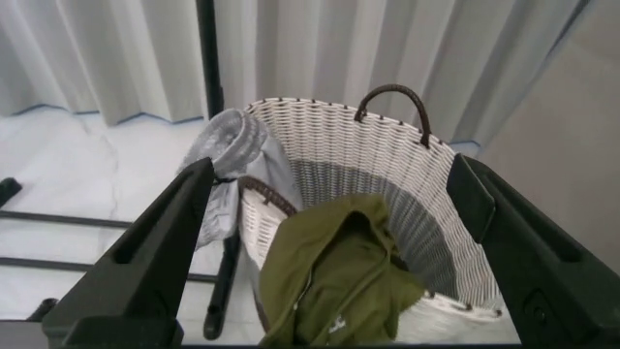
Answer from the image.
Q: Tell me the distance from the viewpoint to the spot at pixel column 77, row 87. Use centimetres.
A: Around 122cm.
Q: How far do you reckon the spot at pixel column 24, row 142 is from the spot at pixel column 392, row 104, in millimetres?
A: Around 1382mm.
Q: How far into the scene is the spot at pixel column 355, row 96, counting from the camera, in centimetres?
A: Around 123cm.
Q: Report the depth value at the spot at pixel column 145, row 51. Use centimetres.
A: Around 111cm.
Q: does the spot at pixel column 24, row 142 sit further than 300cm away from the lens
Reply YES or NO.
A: NO.
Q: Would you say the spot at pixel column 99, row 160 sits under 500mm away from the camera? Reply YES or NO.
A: NO.
